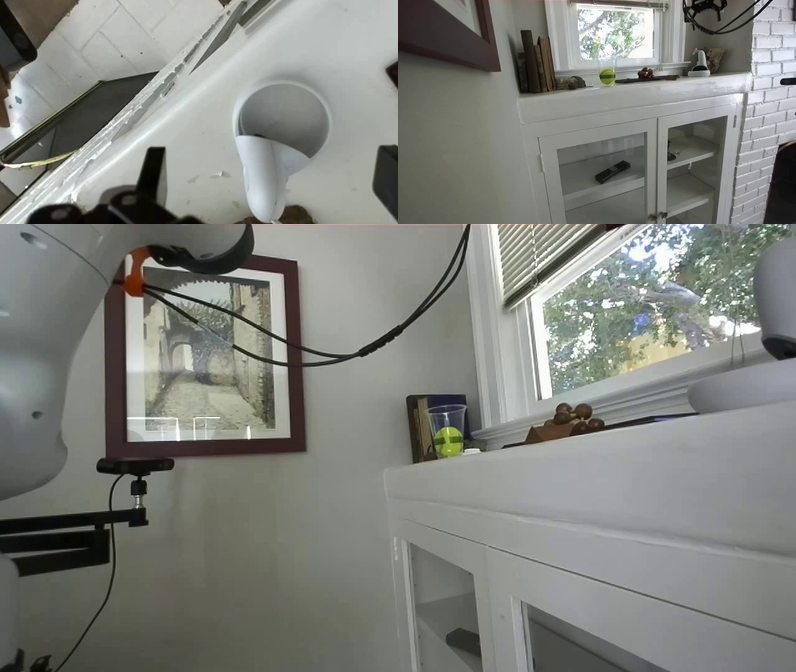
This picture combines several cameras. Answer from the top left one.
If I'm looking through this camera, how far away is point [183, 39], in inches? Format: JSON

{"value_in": 65.5}

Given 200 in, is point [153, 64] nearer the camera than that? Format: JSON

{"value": true}

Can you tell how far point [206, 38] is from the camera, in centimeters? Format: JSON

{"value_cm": 108.6}

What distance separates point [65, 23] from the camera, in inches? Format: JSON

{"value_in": 68.8}

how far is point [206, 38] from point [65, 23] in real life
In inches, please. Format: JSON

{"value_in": 36.5}

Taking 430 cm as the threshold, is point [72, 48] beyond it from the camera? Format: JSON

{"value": false}

